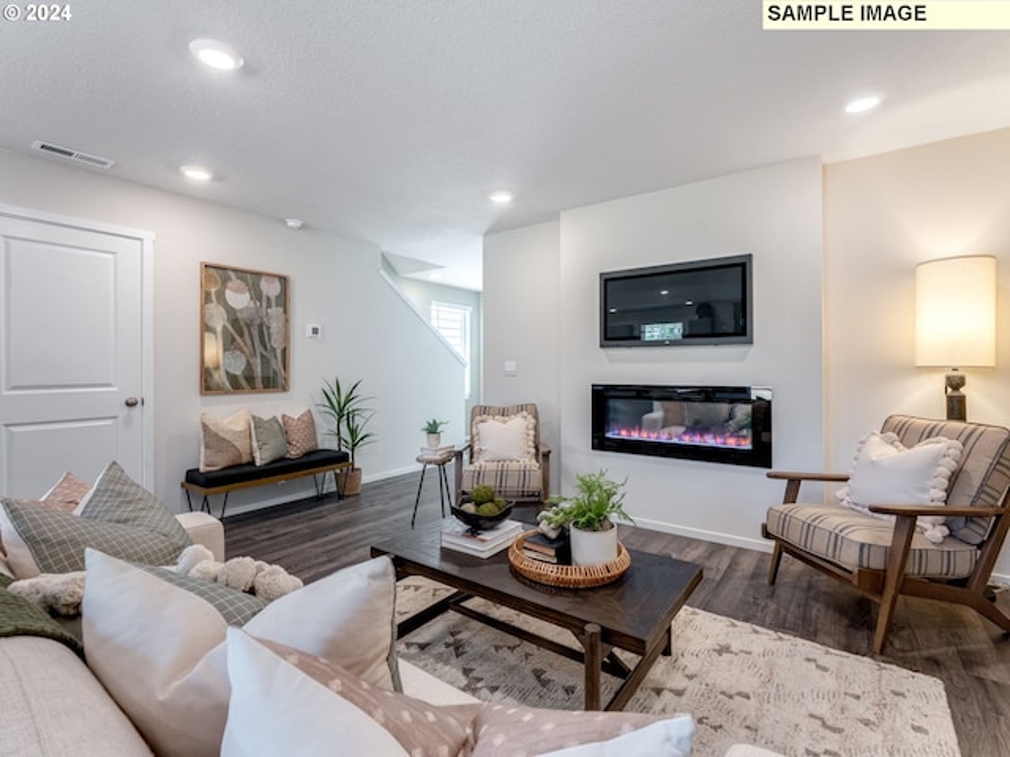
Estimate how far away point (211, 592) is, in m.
0.781
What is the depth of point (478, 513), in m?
2.008
